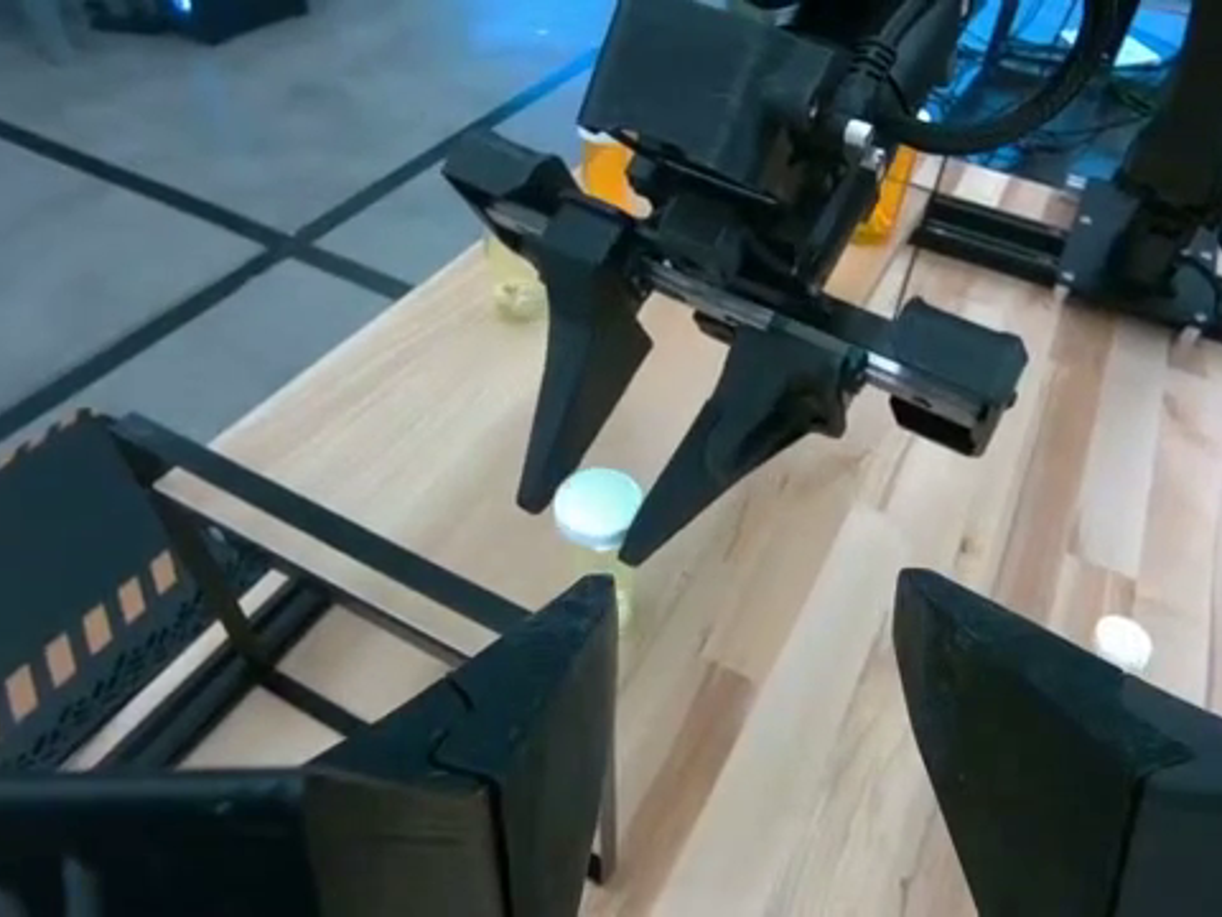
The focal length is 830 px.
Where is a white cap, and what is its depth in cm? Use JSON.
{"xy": [602, 495], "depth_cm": 24.4}
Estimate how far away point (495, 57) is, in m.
3.060
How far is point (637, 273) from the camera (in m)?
0.251
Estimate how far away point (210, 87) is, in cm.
274.2
